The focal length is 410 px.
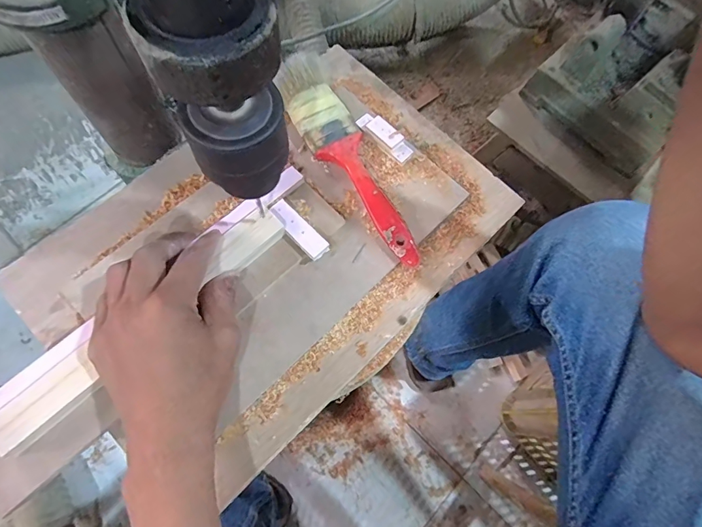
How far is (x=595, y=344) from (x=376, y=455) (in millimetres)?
507

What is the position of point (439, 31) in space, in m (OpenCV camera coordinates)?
(0.223, -0.585, 1.040)

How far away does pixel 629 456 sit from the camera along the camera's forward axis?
31.9 cm

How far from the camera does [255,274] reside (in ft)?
1.06

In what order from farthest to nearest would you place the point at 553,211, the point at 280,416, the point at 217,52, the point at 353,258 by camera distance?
the point at 553,211
the point at 353,258
the point at 280,416
the point at 217,52

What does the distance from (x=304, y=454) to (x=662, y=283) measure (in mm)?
624

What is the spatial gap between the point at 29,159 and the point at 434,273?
937 millimetres

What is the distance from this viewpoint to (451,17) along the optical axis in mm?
1037

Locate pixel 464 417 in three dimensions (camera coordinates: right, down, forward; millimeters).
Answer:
(209, 284, 760)

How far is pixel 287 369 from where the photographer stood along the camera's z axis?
12.12 inches

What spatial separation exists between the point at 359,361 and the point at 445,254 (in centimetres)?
11.8

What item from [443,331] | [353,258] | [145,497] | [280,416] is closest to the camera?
[145,497]

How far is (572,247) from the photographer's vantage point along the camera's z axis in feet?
1.12

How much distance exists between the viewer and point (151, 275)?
0.27m

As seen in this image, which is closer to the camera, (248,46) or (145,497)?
(248,46)

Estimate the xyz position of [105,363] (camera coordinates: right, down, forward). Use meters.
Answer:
(-0.151, 0.061, 0.253)

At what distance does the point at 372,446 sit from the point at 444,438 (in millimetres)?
134

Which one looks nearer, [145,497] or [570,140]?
[145,497]

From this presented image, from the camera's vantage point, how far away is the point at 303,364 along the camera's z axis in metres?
0.31

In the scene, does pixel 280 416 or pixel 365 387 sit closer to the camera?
pixel 280 416

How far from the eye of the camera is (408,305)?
33.6 cm

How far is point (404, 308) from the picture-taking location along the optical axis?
0.34 metres

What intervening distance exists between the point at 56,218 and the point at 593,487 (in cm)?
97.3
